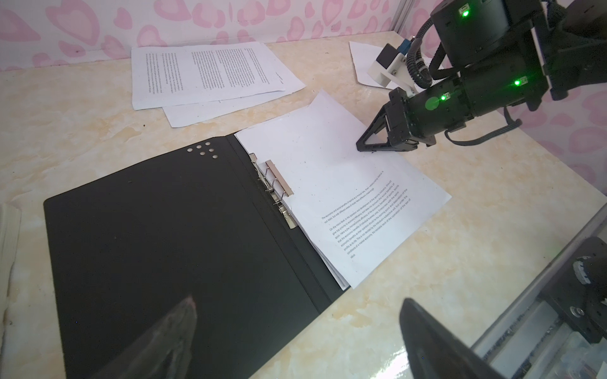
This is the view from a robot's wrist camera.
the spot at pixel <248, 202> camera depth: 0.316 m
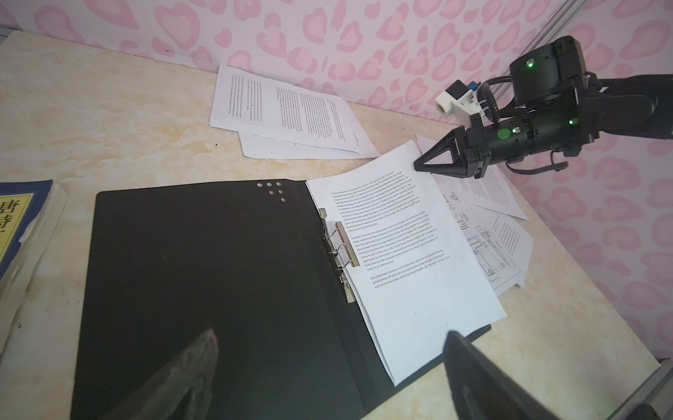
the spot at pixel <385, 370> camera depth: 0.279 m
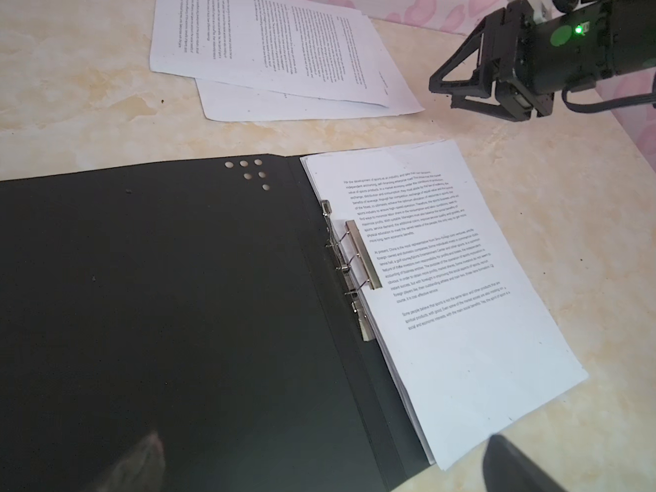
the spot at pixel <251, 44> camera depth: 0.441 m
